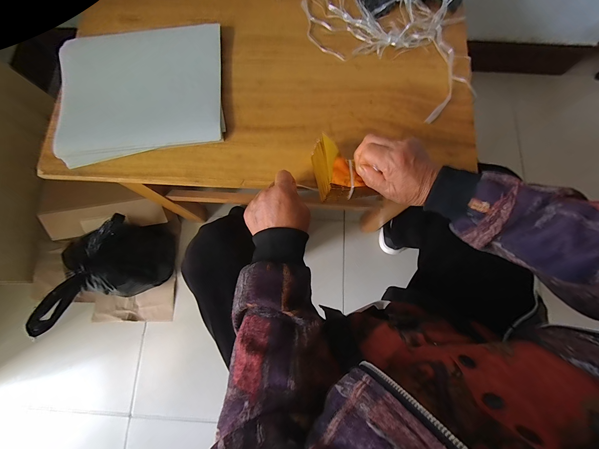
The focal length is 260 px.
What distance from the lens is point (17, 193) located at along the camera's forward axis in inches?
30.67

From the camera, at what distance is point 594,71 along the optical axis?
0.930 m

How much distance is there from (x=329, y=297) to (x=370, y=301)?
0.196 metres

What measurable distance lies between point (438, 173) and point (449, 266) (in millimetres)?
238

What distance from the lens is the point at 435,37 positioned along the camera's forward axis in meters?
0.426

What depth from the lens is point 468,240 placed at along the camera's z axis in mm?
321

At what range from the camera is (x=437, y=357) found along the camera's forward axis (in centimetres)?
22.0

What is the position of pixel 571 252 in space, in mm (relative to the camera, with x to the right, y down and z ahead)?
(262, 27, 254)

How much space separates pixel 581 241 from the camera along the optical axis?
0.822ft

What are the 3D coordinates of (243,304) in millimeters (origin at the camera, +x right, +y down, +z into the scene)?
(-59, 85, 279)

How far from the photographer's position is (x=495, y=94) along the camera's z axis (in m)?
0.931

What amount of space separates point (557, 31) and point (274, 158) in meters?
0.995

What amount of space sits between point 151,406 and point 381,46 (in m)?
1.007

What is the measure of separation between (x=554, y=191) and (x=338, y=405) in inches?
11.63

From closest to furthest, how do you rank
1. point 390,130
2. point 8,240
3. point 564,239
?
point 564,239, point 390,130, point 8,240

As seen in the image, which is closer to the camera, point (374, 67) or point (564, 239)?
point (564, 239)

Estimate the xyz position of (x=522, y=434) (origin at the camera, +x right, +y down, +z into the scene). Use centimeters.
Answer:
(13.4, 12.7, 15.9)

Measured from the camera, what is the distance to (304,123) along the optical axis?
417 millimetres

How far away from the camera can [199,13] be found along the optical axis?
457mm

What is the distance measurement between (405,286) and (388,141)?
275 mm

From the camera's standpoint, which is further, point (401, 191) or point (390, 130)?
point (390, 130)

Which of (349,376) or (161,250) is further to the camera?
(161,250)

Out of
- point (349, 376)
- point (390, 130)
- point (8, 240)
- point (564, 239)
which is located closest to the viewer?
point (349, 376)
